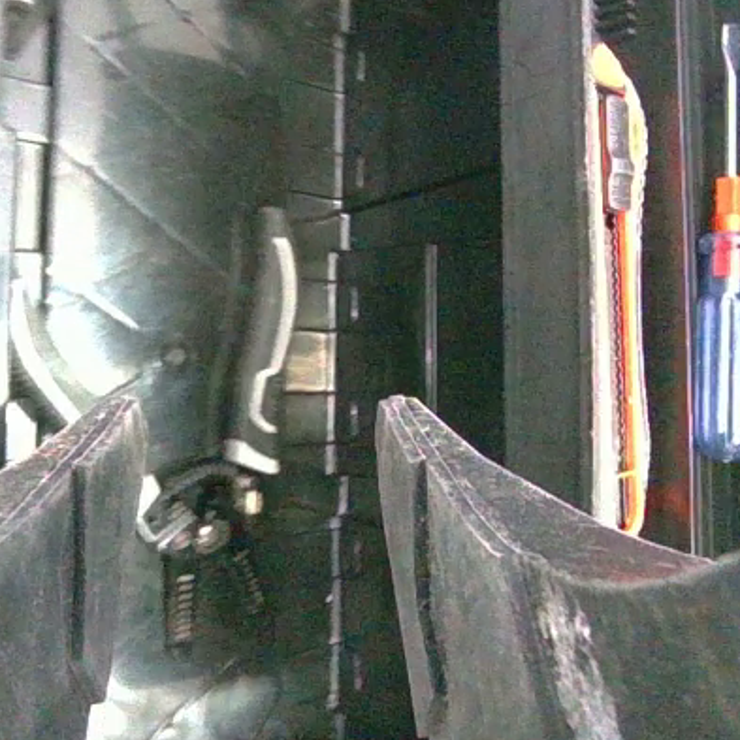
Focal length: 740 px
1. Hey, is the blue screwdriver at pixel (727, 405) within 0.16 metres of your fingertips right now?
nope
